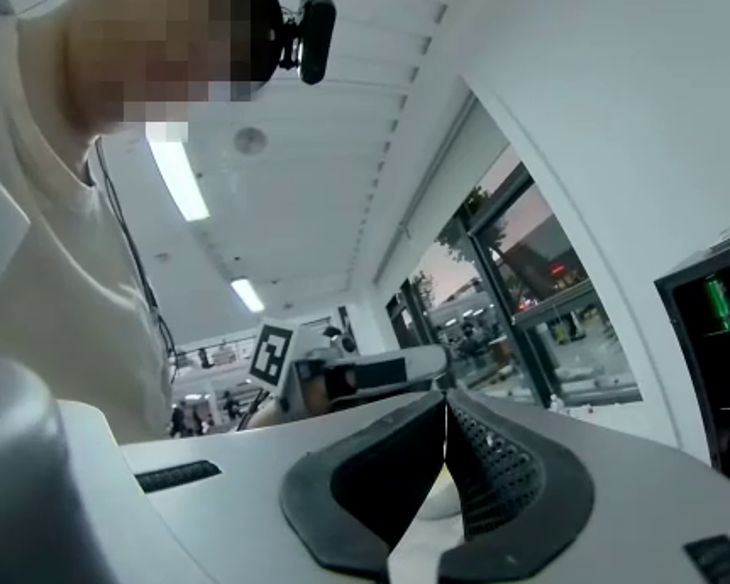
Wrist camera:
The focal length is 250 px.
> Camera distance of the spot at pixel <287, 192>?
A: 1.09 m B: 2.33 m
B
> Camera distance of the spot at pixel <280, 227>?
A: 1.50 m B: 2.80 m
B
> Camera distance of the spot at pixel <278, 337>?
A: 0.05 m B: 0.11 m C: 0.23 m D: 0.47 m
C
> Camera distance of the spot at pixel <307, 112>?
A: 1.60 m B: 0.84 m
A
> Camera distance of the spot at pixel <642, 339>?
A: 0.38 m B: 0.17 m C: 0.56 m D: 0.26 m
C
